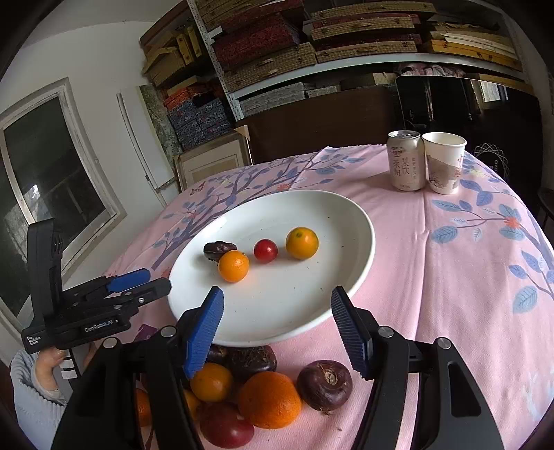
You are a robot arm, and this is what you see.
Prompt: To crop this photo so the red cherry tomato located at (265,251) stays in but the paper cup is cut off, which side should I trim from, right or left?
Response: Right

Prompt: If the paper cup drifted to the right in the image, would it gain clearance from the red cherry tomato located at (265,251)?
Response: Yes

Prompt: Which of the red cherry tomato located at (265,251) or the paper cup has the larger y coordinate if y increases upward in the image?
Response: The paper cup

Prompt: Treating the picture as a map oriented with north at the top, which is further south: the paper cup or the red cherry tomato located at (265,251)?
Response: The red cherry tomato

